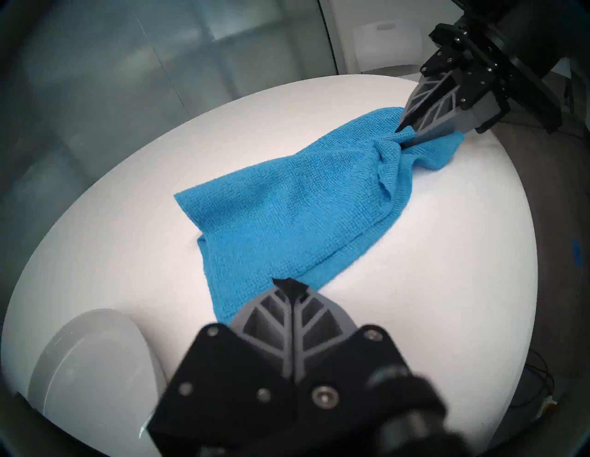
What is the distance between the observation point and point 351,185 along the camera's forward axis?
0.164 m

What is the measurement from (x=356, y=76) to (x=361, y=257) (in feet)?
1.436

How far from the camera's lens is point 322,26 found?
56.38 inches

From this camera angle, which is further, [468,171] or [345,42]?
[345,42]

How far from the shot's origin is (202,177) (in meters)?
0.295

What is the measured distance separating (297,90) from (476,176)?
1.482 feet

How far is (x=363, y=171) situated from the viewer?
6.56 inches

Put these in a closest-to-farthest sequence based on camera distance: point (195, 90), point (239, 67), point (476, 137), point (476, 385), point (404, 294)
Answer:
point (476, 385)
point (404, 294)
point (476, 137)
point (195, 90)
point (239, 67)

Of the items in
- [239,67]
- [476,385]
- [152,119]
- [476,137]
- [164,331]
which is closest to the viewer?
[476,385]

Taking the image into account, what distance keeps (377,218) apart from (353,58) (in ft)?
6.391

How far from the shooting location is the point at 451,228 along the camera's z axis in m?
0.122

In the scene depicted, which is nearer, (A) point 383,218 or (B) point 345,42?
(A) point 383,218

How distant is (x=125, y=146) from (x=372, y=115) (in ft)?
2.868

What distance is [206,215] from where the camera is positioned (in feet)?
0.569

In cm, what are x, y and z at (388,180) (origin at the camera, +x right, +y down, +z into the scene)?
(6.6, -3.2, 15.2)

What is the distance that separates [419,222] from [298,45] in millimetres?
1624

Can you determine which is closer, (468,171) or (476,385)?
(476,385)

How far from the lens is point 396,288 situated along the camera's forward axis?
4.29 inches

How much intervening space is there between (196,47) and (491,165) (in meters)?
1.120

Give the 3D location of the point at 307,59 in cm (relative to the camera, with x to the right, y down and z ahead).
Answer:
(9.6, -111.2, 137.9)

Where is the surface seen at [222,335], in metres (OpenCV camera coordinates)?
(-0.023, 0.036, 0.071)

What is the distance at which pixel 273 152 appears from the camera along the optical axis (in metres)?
0.274

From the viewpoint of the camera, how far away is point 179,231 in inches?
8.44
